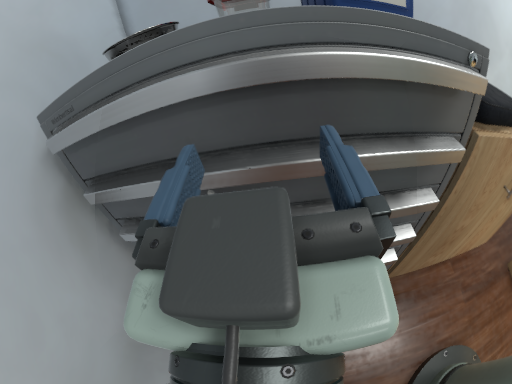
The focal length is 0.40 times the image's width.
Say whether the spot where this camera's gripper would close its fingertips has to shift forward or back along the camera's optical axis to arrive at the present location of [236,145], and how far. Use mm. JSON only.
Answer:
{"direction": "forward", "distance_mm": 79}

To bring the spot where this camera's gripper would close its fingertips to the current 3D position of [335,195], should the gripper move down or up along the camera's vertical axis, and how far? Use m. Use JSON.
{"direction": "down", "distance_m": 0.035}

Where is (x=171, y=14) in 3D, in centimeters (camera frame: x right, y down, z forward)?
(-25.8, -54.2, 42.3)

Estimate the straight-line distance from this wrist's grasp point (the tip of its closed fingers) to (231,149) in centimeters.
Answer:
9.3

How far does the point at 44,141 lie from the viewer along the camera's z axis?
9.39 inches

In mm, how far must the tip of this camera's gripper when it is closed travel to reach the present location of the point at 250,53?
94

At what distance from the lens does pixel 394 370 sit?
1.578 ft

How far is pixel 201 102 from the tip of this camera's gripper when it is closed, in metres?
0.09

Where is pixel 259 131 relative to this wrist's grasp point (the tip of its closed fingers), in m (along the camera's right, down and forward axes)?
(0.002, -0.034, 0.066)

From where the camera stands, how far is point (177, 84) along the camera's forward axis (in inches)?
5.85

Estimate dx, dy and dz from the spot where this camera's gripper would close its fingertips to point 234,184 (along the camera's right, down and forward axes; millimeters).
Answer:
(-26, 25, 76)

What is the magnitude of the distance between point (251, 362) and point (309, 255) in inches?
1.47

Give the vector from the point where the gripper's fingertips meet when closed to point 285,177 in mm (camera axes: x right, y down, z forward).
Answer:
(31, 17, 68)

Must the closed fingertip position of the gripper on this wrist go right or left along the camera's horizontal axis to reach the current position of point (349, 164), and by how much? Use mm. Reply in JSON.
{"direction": "right", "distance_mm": 49}

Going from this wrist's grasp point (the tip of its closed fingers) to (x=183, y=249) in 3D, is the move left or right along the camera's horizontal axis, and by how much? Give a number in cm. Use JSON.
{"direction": "left", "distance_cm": 1.9}

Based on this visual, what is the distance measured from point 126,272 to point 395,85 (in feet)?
2.19

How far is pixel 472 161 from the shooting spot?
27.0cm

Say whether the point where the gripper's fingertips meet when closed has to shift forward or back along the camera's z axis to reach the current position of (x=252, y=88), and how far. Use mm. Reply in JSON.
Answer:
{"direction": "forward", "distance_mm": 30}

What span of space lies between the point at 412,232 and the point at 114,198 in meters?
0.54

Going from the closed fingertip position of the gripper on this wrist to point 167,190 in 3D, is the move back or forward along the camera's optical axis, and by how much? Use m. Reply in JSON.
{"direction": "back", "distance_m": 0.040}
